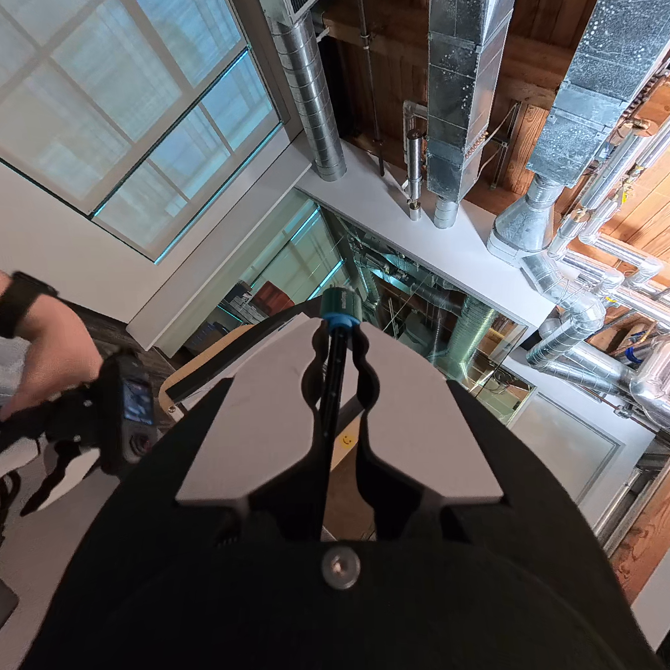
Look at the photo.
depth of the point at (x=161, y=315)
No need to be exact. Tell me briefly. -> Approximately 11 ft.
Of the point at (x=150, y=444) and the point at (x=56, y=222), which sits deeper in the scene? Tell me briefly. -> Farther: the point at (x=56, y=222)
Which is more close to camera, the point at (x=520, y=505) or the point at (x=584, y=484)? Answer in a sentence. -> The closer one is the point at (x=520, y=505).
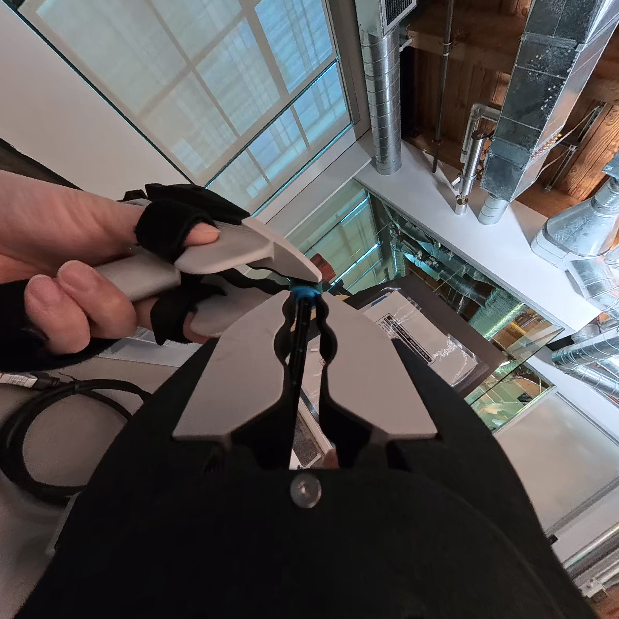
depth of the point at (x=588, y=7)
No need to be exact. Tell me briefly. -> Approximately 4 ft.
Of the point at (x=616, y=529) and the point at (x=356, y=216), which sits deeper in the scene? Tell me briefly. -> Farther: the point at (x=356, y=216)
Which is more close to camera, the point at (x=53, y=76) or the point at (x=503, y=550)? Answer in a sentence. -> The closer one is the point at (x=503, y=550).
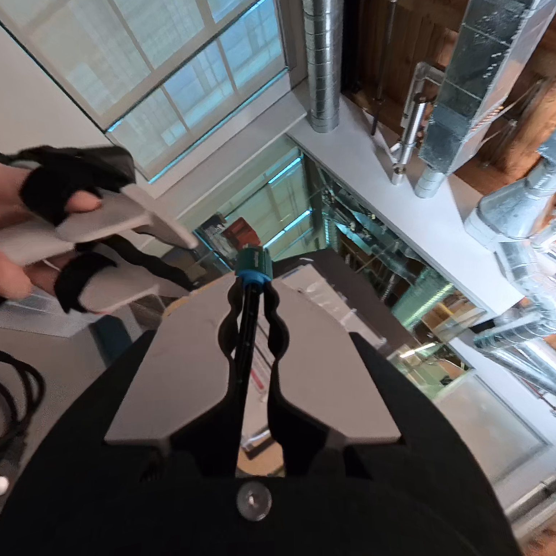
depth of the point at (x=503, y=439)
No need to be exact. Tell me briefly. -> Approximately 11 ft.
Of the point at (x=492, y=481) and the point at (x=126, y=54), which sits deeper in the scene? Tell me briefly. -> Farther: the point at (x=492, y=481)
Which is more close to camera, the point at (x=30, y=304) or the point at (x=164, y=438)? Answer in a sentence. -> The closer one is the point at (x=164, y=438).
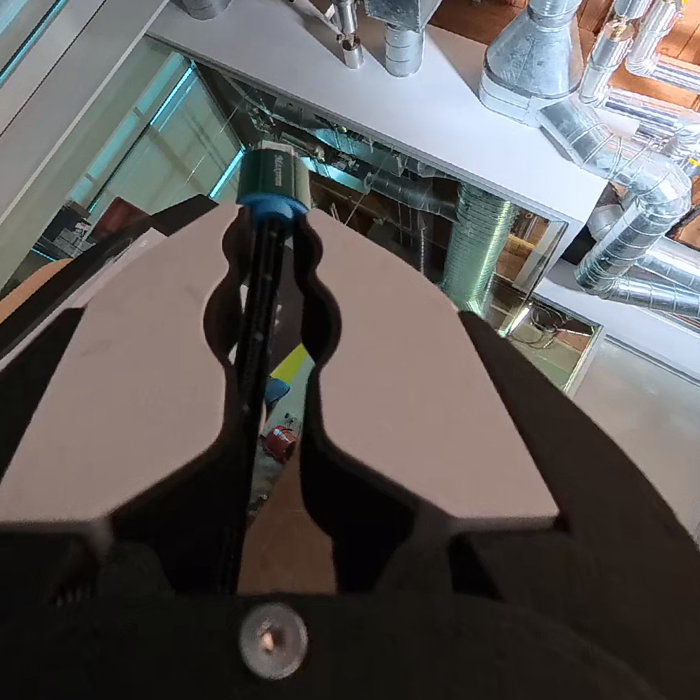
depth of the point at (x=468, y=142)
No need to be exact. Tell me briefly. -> Approximately 10 ft.
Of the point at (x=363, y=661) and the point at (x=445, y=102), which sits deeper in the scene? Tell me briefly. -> Farther: the point at (x=445, y=102)
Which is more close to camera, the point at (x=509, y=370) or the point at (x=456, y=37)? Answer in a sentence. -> The closer one is the point at (x=509, y=370).
